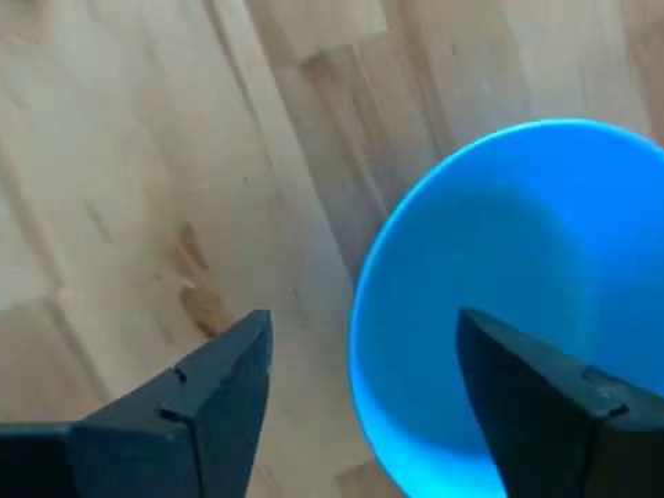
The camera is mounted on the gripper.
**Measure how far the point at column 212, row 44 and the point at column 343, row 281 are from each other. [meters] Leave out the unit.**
0.092

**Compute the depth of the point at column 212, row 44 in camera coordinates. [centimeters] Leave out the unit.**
14.8

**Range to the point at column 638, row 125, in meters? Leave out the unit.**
0.184

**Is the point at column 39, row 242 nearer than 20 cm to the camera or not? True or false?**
true

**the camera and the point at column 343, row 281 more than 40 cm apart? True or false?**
false

